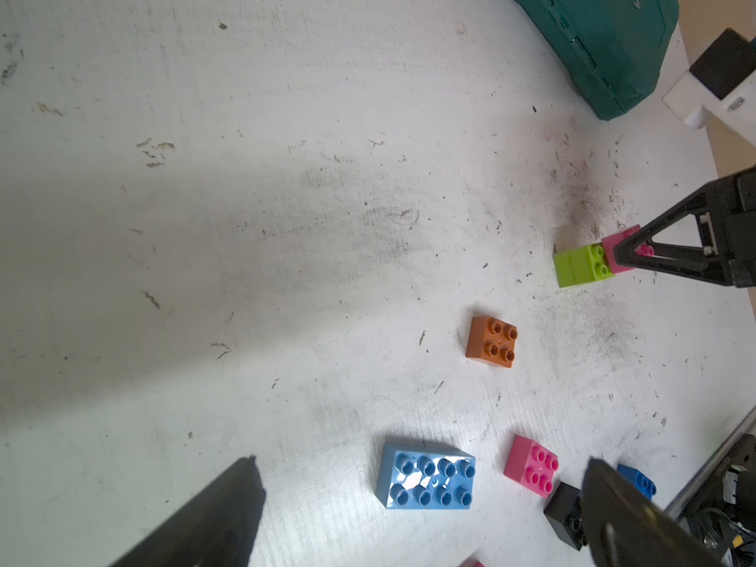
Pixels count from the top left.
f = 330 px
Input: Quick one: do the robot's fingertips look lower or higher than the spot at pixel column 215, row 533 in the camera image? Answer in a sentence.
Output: In the camera image, the robot's fingertips appear higher than the spot at pixel column 215, row 533.
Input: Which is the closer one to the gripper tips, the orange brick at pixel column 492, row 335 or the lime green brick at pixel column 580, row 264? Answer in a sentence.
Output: The orange brick is nearest.
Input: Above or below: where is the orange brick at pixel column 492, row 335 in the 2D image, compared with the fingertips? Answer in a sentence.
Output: In the 2D image, the orange brick at pixel column 492, row 335 is above the fingertips.
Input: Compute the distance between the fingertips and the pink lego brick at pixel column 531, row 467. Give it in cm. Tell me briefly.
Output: Approximately 19.6 cm.
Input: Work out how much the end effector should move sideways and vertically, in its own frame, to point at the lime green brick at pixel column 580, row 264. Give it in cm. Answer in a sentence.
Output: Go 15.0 cm to the right and 2.8 cm down.
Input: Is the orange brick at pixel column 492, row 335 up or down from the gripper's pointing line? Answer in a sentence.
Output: In the gripper's own frame, the vertical direction toward the orange brick at pixel column 492, row 335 is down.
